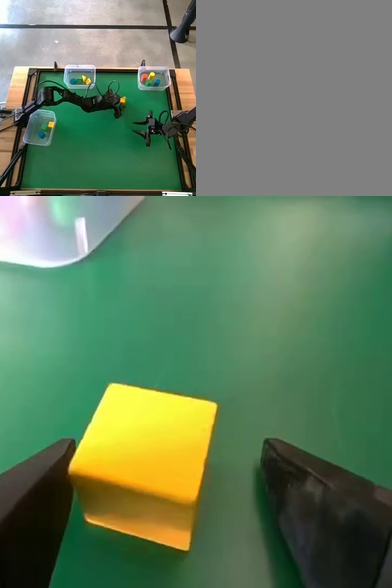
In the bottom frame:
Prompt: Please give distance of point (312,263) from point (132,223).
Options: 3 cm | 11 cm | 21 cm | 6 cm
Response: 11 cm

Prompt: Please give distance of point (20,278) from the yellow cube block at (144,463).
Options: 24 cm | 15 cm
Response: 15 cm

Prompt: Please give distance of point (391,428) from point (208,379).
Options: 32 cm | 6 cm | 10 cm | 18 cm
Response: 6 cm

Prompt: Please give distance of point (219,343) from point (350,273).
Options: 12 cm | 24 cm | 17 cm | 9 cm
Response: 9 cm

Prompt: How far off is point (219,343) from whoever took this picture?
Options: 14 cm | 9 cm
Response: 14 cm

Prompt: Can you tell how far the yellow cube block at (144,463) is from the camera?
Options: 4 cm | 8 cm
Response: 8 cm

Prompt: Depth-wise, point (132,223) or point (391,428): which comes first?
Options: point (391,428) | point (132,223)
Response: point (391,428)

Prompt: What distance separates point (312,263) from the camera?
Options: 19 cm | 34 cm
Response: 19 cm

